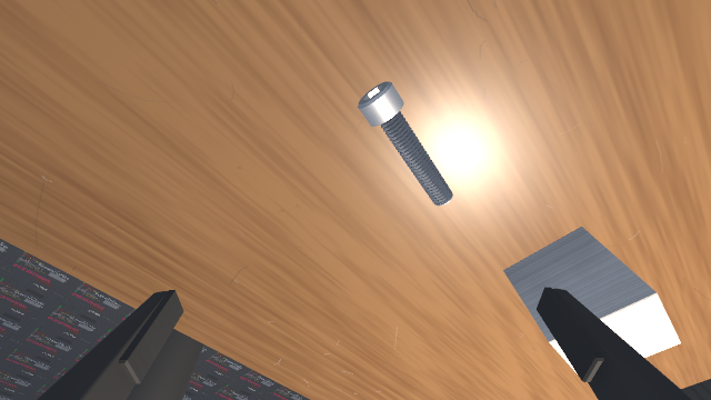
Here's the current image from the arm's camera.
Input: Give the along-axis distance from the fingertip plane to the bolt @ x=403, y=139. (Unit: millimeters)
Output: 74 mm
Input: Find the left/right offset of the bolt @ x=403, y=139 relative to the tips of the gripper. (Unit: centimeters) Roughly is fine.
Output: right: 2 cm
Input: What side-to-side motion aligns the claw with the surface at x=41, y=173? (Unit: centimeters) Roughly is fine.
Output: left: 17 cm
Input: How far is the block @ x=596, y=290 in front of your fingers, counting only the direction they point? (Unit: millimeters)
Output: 56 mm
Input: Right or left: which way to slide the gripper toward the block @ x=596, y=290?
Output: right
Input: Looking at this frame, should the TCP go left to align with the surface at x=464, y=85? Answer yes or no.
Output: no
